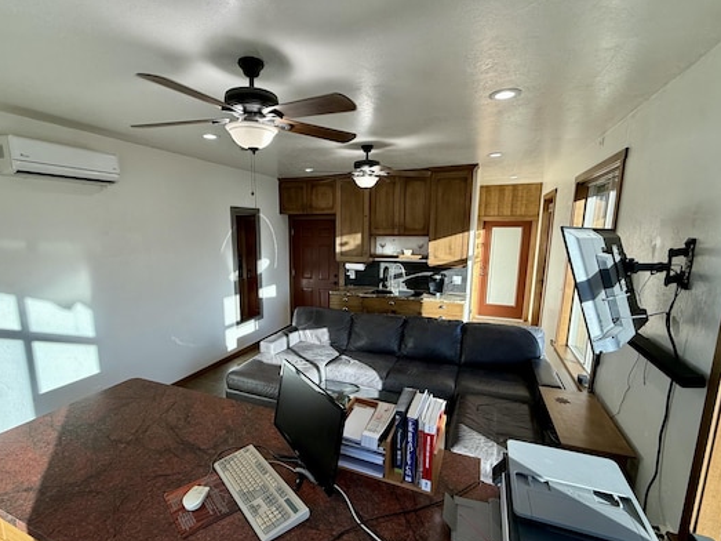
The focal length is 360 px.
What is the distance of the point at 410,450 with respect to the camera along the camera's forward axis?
120 centimetres

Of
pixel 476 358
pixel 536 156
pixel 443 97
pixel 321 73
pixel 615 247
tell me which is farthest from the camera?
pixel 536 156

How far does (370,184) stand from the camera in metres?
3.74

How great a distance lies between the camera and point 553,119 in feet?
9.01

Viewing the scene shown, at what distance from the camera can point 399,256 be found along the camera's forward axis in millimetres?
5237

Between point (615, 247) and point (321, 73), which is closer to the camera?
point (615, 247)

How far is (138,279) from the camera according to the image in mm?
3281

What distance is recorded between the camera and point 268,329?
17.8 feet

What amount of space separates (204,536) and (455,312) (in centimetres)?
407

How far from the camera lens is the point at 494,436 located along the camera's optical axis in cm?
228

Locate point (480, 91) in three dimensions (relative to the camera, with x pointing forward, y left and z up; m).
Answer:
(2.18, -0.66, 1.00)

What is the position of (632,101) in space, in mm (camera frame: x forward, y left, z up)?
(2338, -1577, 979)

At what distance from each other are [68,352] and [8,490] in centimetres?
195

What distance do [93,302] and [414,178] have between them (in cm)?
394

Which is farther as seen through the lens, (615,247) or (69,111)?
(69,111)

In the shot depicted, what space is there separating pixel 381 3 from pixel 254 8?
44 centimetres

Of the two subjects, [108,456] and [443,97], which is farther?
[443,97]

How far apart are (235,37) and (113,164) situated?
2.07 meters

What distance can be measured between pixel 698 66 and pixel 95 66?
2751mm

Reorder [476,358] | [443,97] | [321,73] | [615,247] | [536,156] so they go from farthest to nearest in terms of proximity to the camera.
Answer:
[536,156]
[476,358]
[443,97]
[321,73]
[615,247]

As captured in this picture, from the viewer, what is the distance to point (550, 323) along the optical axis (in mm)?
4206

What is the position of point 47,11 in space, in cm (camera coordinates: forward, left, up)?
(125, 112, 92)

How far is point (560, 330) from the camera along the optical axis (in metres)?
3.78
